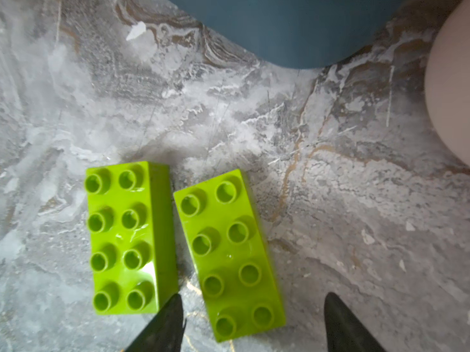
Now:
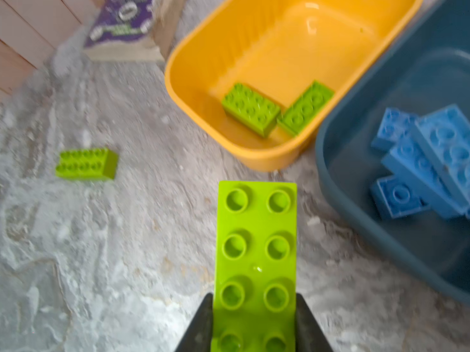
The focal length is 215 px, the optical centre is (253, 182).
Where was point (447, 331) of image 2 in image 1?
[349, 147]
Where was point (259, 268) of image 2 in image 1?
moved
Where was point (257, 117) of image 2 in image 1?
out of view
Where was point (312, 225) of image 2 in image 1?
[133, 39]
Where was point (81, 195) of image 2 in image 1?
out of view
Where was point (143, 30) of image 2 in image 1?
out of view
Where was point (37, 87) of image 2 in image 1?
out of view
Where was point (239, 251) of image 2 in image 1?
moved
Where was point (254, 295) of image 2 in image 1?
moved
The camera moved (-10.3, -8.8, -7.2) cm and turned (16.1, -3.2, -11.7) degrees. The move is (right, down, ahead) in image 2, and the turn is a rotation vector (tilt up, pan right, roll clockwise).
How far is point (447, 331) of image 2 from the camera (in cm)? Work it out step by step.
Match in image 1: (349, 147)
Lens distortion: small, but non-square pixels can throw off triangulation
Depth ≈ 17.0 cm
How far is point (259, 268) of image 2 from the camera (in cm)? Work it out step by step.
Match in image 1: it moved, so can't triangulate
Depth ≈ 8.1 cm
